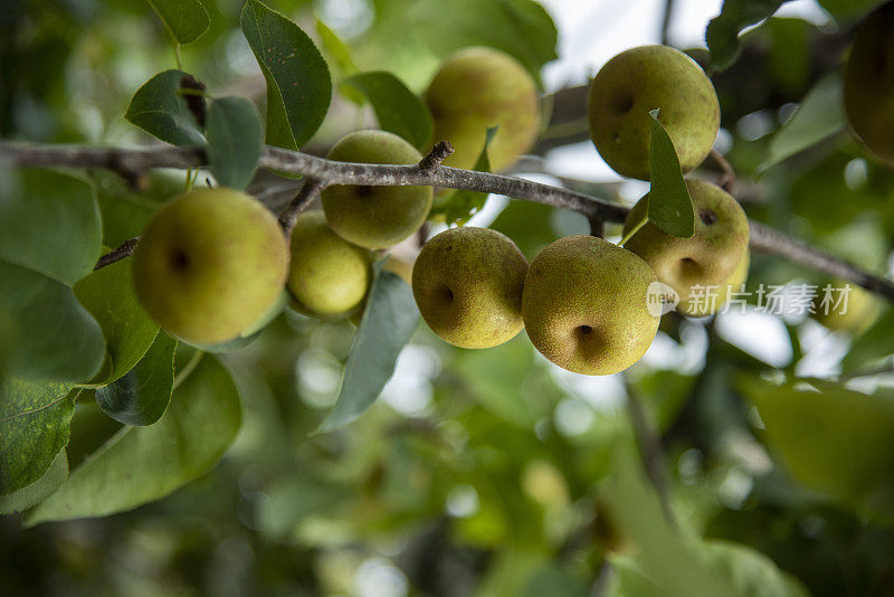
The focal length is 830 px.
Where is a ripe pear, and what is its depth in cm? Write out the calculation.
Location: (210, 265)
Edge pixels: (157, 321), (264, 207)
Apparent size = sqrt((264 - 157)^2 + (321 - 207)^2) = 156 px
True size ≈ 4.0 cm
Depth = focal length * true size / apparent size = 830 * 4.0 / 156 = 21.3 cm
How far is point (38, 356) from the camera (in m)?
0.222
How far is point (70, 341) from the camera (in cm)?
22.8
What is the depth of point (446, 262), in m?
0.272
